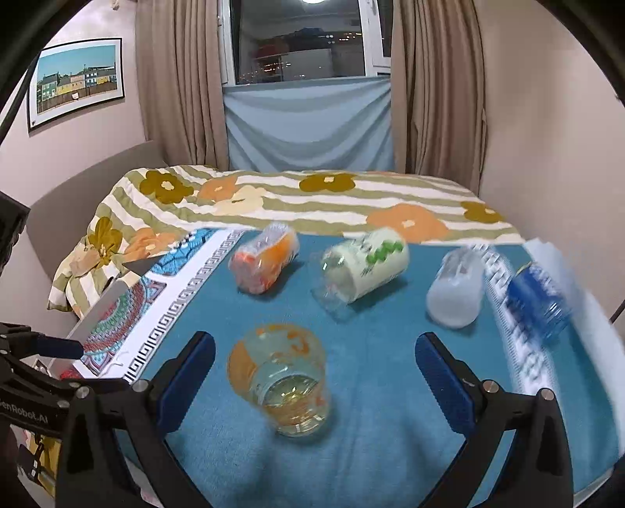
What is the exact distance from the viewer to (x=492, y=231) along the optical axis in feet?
2.175

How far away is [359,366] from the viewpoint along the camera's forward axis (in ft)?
0.684

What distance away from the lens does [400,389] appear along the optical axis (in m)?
0.184

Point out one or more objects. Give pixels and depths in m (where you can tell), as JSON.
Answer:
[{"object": "orange-red cup", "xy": [265, 257], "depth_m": 0.274}, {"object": "blue-print cup", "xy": [538, 301]}, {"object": "teal cloth", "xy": [371, 351], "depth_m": 0.220}, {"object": "clear white cup", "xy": [457, 289]}, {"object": "green-print cup", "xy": [363, 269], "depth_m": 0.239}, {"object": "flowered striped blanket", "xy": [312, 199], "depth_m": 0.951}]

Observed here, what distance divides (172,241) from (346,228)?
0.655 metres

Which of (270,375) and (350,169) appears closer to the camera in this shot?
(270,375)

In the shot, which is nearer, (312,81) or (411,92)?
(411,92)

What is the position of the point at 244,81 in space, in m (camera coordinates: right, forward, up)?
(-0.460, 1.206, 1.237)

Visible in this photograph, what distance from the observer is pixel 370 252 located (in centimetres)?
24.8

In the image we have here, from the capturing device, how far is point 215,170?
1403 mm

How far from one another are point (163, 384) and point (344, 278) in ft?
0.659

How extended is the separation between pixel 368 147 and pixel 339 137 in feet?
0.631

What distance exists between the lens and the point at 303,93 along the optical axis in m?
1.208

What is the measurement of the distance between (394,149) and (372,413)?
4.776 ft

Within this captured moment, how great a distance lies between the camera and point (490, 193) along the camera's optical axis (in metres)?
1.029

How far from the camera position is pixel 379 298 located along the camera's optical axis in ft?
0.902

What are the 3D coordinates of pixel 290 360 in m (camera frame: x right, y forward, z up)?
(-0.013, 0.134, -0.055)
